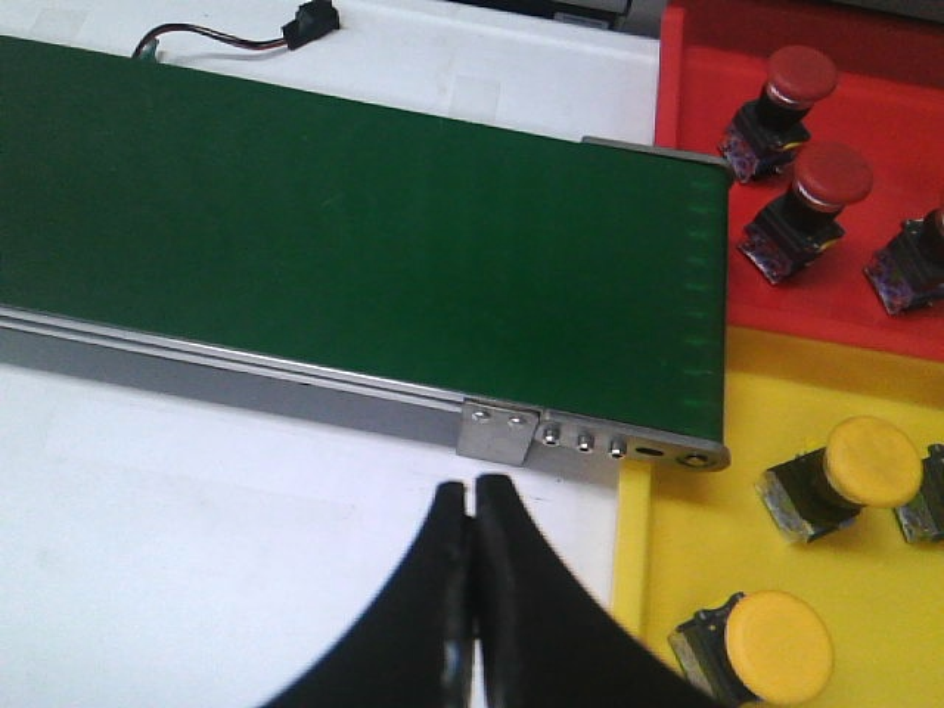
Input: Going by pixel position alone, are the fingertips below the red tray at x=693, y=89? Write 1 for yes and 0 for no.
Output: 1
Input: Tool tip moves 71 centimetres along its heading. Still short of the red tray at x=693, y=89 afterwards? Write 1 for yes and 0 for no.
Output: 0
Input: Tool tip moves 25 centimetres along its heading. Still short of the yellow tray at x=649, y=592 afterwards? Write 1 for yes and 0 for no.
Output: 0
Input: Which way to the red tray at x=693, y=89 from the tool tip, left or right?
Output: right
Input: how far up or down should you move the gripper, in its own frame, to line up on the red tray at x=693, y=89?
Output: up by 5.6 centimetres
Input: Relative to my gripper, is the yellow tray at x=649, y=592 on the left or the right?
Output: right
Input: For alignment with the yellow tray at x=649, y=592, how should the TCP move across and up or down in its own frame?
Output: right by 8.2 centimetres, down by 15.6 centimetres
